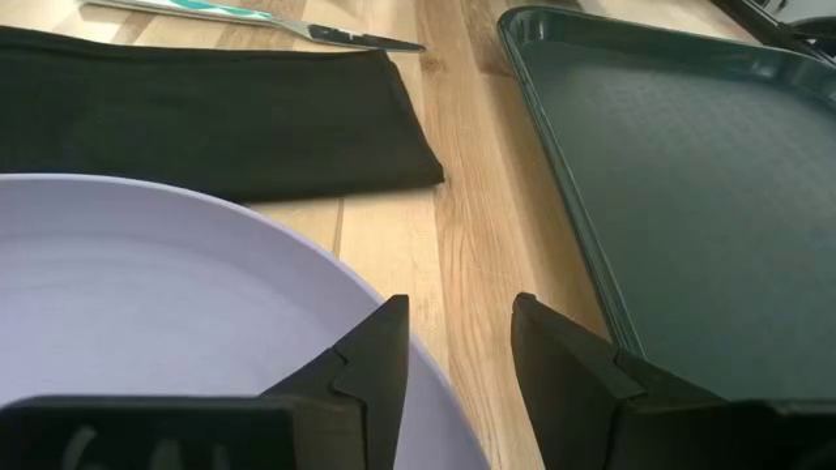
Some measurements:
sideways alignment to the black napkin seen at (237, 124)	0.104 metres left
the black napkin offset above or below gripper aim (wrist camera)	0.034 metres up
camera-to-black napkin distance	0.216 metres
